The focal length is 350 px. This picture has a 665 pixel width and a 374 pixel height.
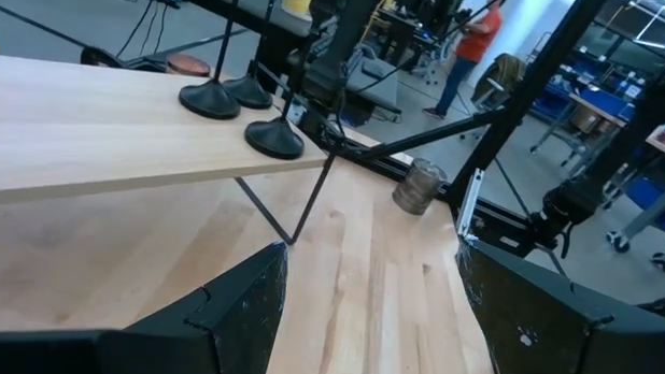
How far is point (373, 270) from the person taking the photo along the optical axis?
50.9 cm

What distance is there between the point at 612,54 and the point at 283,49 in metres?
5.16

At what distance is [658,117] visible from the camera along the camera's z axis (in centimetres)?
60.9

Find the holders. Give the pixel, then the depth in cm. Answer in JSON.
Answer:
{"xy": [250, 94], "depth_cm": 44.7}

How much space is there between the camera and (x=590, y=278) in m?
2.61

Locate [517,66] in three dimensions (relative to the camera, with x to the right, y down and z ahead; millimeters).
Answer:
(2244, -1470, 4181)

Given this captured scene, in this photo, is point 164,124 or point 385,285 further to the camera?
point 385,285

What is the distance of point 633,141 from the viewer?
0.65 metres

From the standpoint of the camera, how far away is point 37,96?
29.9 cm

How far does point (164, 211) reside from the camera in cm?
44.7

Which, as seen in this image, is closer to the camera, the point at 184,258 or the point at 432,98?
the point at 184,258

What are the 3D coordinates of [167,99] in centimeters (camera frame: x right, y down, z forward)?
(-18.0, -9.5, 38.2)

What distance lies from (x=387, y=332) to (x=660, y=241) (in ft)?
16.51

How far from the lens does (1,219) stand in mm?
353

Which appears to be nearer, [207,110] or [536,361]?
[536,361]

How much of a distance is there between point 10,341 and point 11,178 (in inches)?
9.94

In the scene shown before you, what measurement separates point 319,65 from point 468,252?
0.67 m

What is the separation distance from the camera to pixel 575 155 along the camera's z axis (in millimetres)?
5056
